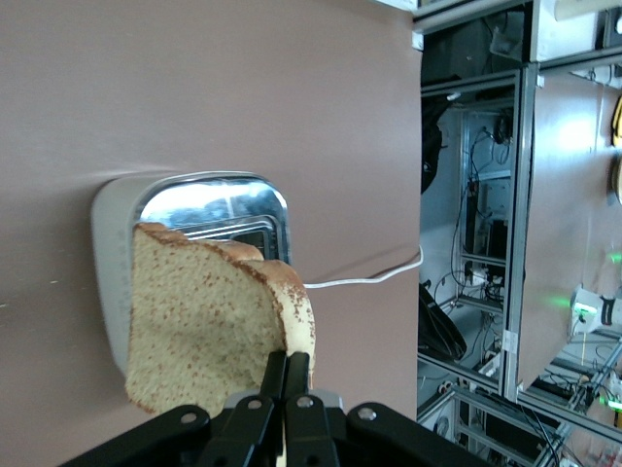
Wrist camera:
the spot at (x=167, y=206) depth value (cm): 30.1
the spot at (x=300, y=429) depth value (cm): 10.0
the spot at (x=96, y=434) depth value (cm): 45.4
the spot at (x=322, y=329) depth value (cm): 68.4
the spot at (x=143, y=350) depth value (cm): 19.7
